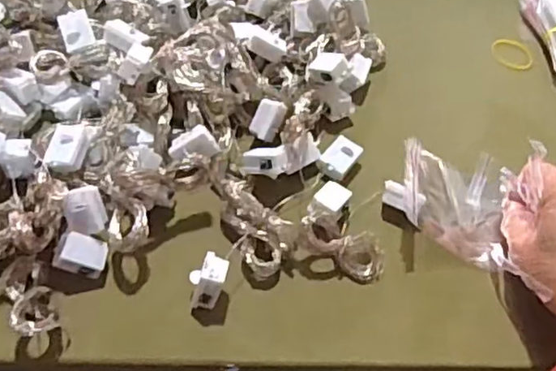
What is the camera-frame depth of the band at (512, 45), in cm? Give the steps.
Edges: (492, 54), (531, 54)
True size across the line of sight ≈ 3.2 cm
Size in pixels = 531 - 492 = 39 px
Focal length ≈ 620 px
Distance = focal length * true size / size in pixels = 620 * 3.2 / 39 = 50.9 cm
